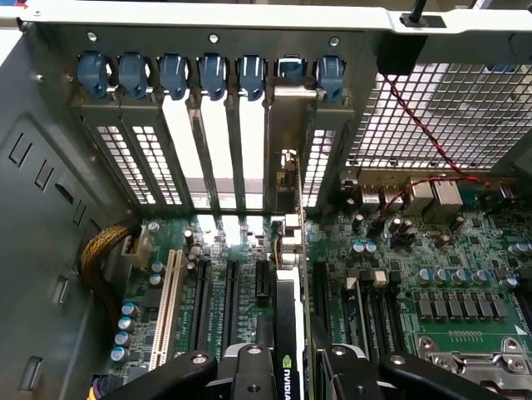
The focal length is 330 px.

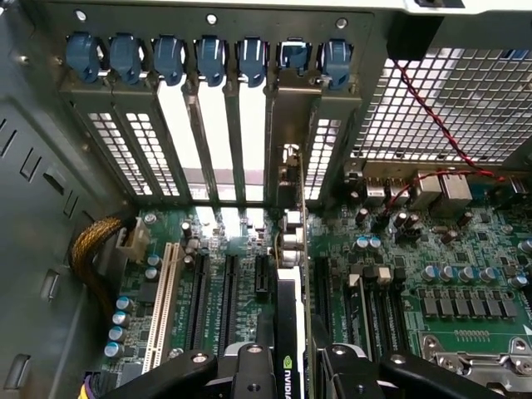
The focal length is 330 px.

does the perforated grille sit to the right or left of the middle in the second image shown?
Left.

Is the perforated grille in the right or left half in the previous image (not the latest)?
Left.

